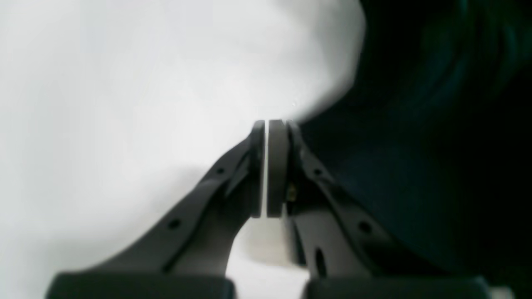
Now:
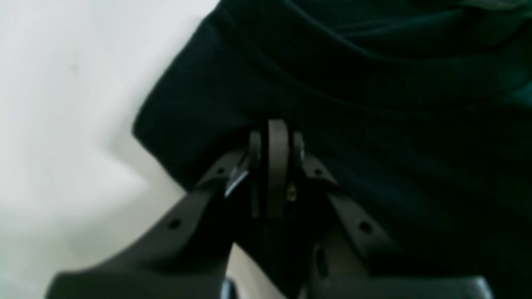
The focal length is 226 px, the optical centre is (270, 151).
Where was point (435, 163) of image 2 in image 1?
[409, 103]
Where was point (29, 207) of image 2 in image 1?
[121, 148]
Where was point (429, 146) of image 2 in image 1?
[404, 91]
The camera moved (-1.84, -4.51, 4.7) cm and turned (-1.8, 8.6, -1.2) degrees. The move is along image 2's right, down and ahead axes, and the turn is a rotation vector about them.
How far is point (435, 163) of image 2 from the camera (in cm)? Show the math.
In image 1: (409, 103)
Lens distortion: small
Corrected for the turn = (409, 103) rotated by (1.8, -8.6, 1.2) degrees = (368, 102)
Disparity in x = 368 − 435 = -67 px
Pixels from centre = 368 − 270 = 98 px
Depth = (focal length × move right − pixels from centre × move ahead) ÷ disparity = (226 × (-1.84) − 98 × 4.7) ÷ (-67) = (-415.84 − 460.6) ÷ (-67) = -876.44 ÷ (-67) = 13.1 cm
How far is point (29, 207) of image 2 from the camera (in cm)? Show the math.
In image 1: (121, 148)
Lens distortion: too large to triangulate
Depth by eye ≈ 13.1 cm
